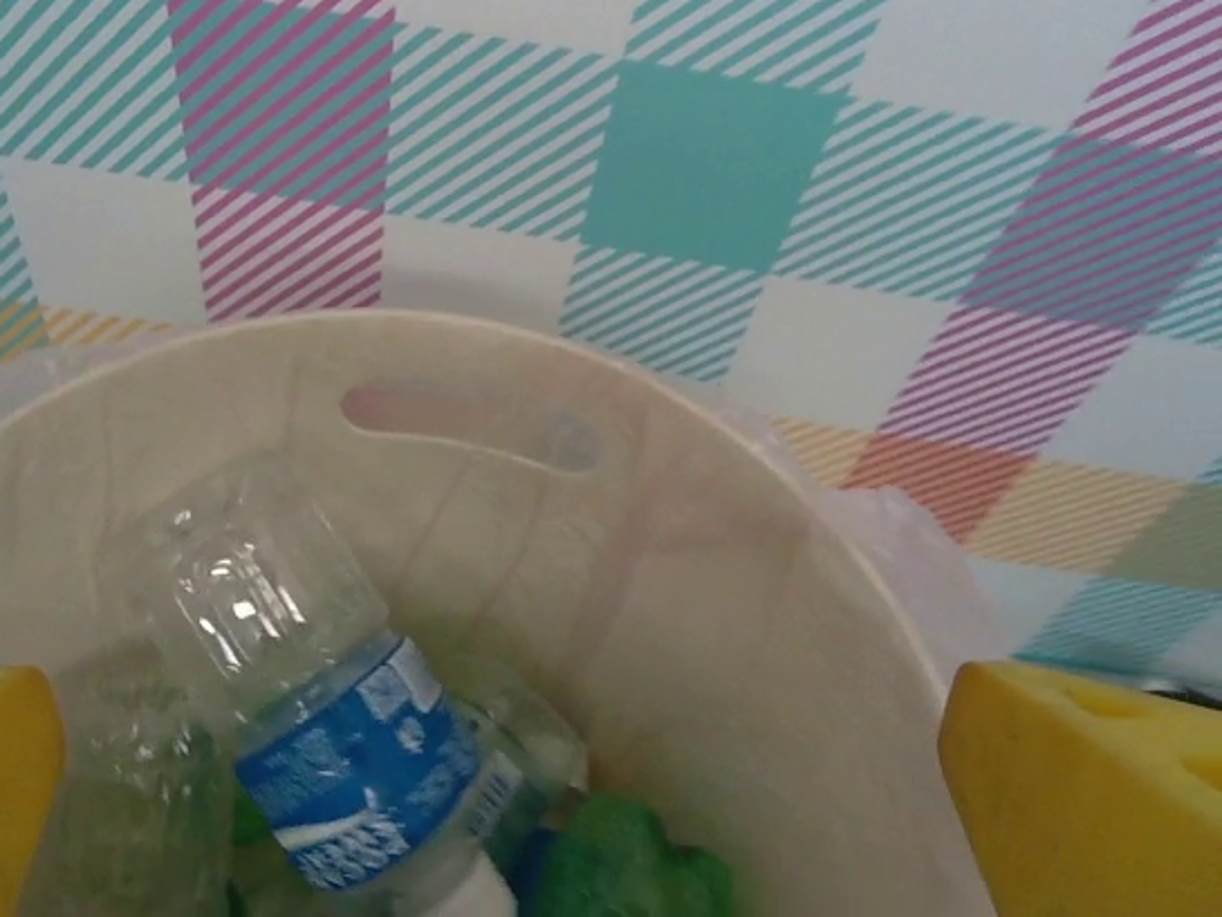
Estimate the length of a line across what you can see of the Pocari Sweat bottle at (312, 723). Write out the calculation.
True size ≈ 6.1 cm
Opposite edges: (235, 774), (419, 654)
Size in the image = √((419 − 235)² + (774 − 654)²) = 220 px
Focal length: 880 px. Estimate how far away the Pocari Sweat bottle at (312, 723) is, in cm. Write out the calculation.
Distance = focal length × true size / size in the image = 880 × 6.1 / 220 = 24.4 cm
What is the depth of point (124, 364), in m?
0.25
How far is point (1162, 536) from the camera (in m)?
0.49
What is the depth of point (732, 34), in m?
0.32
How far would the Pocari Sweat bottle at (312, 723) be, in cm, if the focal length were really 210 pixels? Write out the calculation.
Distance = focal length × true size / size in the image = 210 × 6.1 / 220 = 5.8 cm
